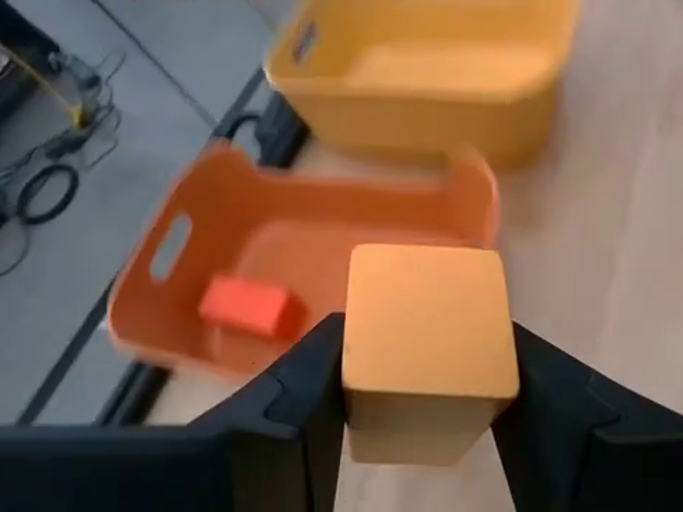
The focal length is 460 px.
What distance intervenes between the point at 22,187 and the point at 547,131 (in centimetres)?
241.3

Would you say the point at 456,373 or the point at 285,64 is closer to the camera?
the point at 456,373

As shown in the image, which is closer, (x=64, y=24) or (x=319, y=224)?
(x=319, y=224)

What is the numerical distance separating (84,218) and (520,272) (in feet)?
6.430

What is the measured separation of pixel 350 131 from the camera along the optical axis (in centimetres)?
34.7

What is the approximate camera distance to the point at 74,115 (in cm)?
223.2

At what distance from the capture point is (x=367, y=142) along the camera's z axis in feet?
1.151

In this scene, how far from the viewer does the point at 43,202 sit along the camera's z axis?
2.023 meters

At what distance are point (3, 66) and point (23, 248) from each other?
3.821ft

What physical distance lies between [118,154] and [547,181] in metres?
2.055

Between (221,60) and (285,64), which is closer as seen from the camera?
(285,64)

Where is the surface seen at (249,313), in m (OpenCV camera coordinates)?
(-0.057, 0.036, 0.291)

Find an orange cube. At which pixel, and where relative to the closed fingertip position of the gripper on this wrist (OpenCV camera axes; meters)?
(426, 349), offset (-0.002, -0.004, -0.027)

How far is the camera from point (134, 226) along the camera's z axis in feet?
5.718

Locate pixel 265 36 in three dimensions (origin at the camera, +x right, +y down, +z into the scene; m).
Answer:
(-0.337, -0.983, 2.087)

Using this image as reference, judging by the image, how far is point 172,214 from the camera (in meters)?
0.301

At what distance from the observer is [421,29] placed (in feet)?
1.262

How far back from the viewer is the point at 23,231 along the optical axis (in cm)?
197.9
